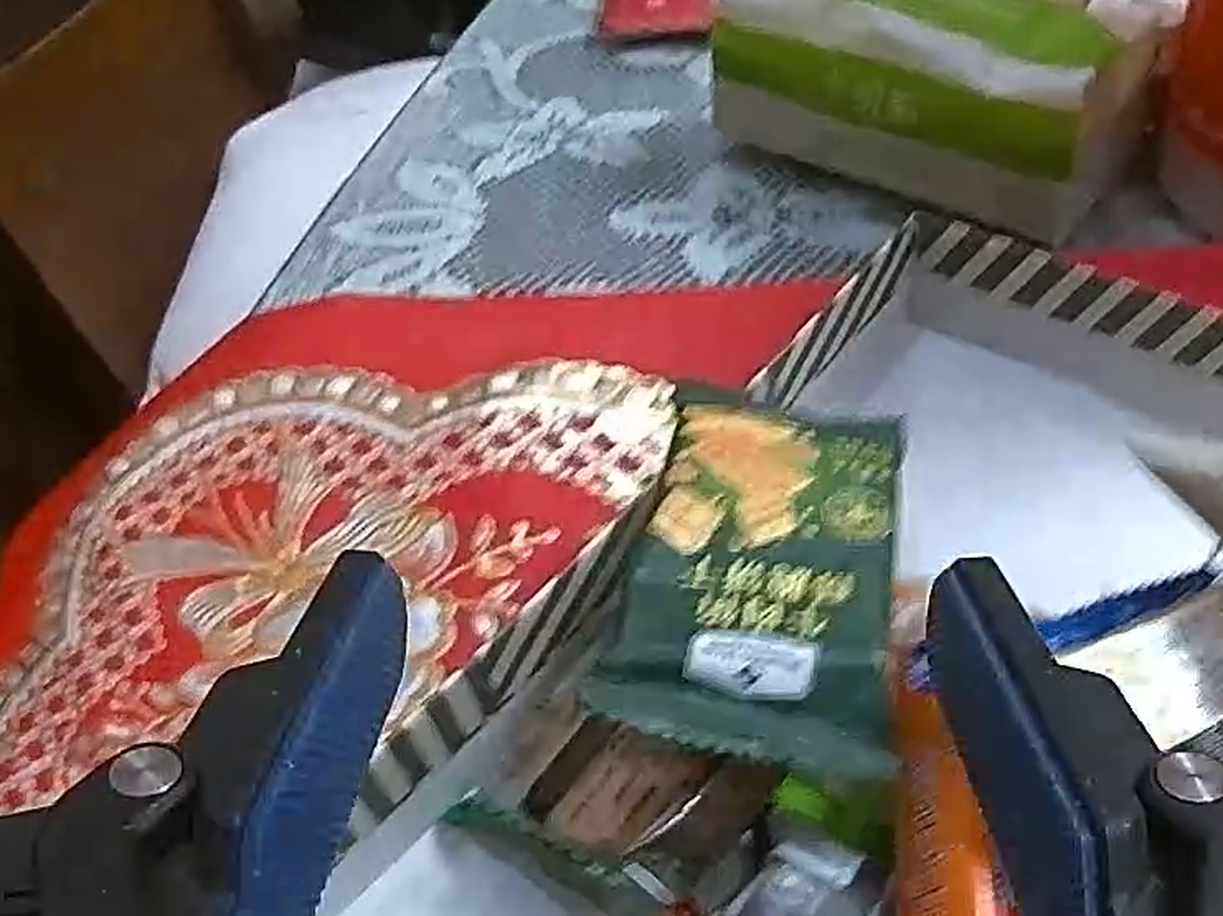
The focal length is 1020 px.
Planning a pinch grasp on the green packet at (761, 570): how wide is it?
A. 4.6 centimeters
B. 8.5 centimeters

A. 4.6 centimeters

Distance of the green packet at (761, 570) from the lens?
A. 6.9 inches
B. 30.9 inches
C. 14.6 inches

A. 6.9 inches

